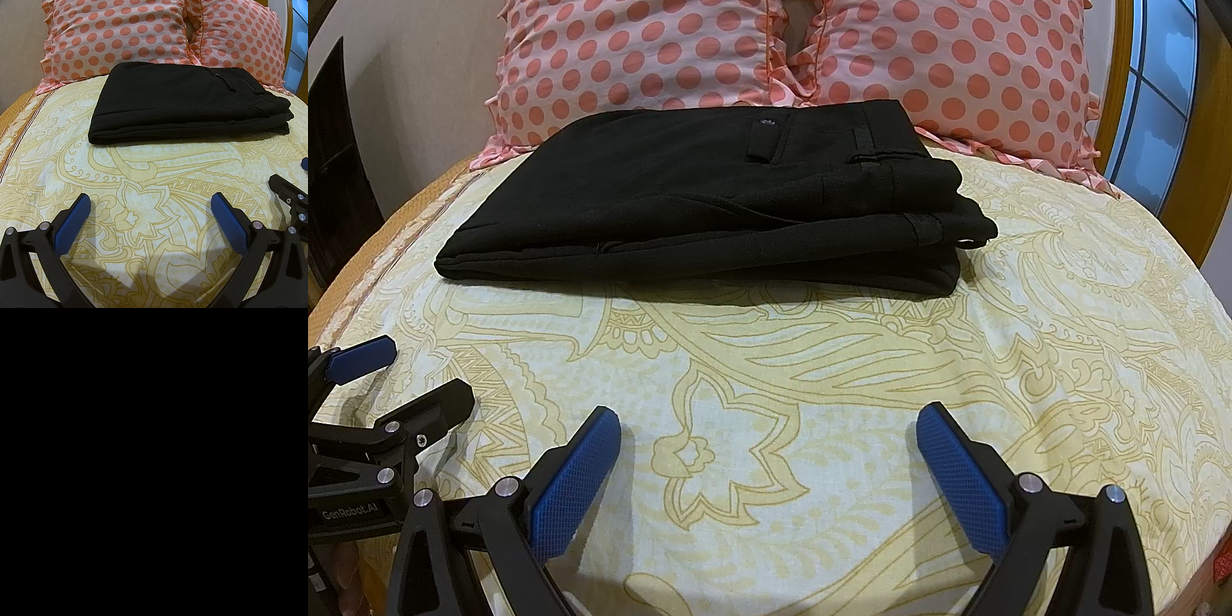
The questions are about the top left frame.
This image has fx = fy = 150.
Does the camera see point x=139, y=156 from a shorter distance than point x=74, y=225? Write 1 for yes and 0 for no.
0
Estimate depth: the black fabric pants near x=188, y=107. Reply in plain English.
The range from the camera to the black fabric pants near x=188, y=107 is 0.157 metres.
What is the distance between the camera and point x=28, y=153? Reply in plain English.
The camera is separated from point x=28, y=153 by 0.149 metres.
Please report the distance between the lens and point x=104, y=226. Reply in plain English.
In camera coordinates, point x=104, y=226 has a depth of 0.100 metres.
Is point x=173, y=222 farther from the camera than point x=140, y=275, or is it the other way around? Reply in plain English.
Comparing point x=173, y=222 with point x=140, y=275, the object at greater depth is point x=173, y=222.
